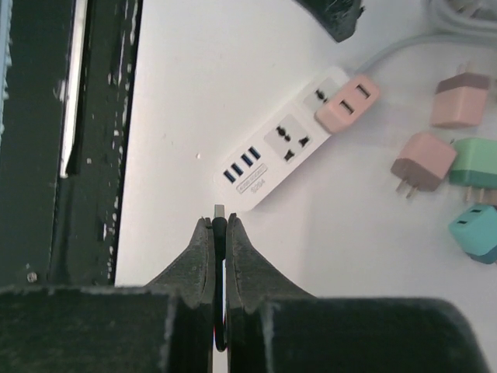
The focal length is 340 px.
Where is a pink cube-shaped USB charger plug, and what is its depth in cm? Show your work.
Position in the image: (426, 157)
Edges: (410, 185), (437, 138)
Size in pixels = sqrt((437 - 410)^2 + (185 - 138)^2) = 54 px
Physical size: about 5.1 cm
Depth = focal length * physical size / size in pixels = 340 * 5.1 / 54 = 32.1 cm
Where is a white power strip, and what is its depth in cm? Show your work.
Position in the image: (291, 135)
Edges: (268, 120), (304, 159)
Size in pixels = sqrt((304 - 268)^2 + (159 - 120)^2) = 53 px
Physical size: about 4.9 cm
Depth = focal length * physical size / size in pixels = 340 * 4.9 / 53 = 31.4 cm
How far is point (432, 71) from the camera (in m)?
0.338
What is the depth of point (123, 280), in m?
0.339
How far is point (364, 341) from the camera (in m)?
0.032
